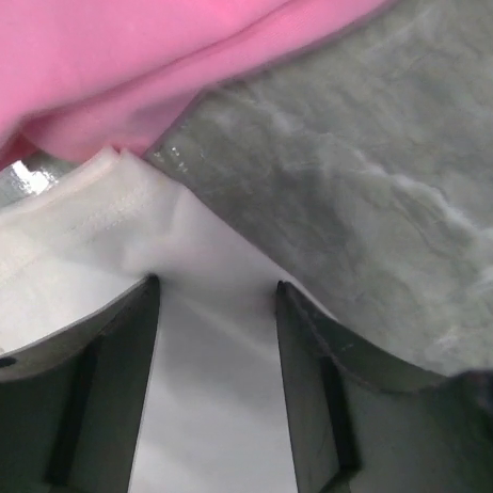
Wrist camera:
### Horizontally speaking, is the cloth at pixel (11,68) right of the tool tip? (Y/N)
N.

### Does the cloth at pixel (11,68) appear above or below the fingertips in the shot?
Above.

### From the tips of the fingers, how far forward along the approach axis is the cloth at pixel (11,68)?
Around 10 mm.

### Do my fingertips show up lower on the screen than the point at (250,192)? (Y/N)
Y.

